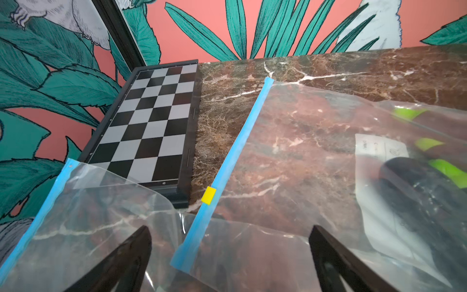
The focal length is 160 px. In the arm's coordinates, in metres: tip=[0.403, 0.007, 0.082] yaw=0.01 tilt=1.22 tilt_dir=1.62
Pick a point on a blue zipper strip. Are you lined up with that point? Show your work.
Blue zipper strip: at (185, 253)
Going straight down, the gripper lands at: (237, 257)
Error right in the image ≈ -0.047 m
Error up in the image ≈ 0.003 m
Image right, in the arm's axes = (cos(yaw), sin(yaw)) = (cos(0.01), sin(0.01)) = (1.000, 0.010)
Image up, in the arm's axes = (-sin(yaw), cos(yaw)) = (-0.010, 1.000)
Move = error right × image right + error up × image up = -0.047 × (1.000, 0.010) + 0.003 × (-0.010, 1.000) = (-0.047, 0.003) m
Goal = tip + move = (0.403, 0.007) + (-0.047, 0.003) = (0.356, 0.010) m
Distance to move = √((-0.047)² + 0.003²) = 0.047 m
Lined up (within 0.02 m)? 0.047 ≥ 0.02, so no
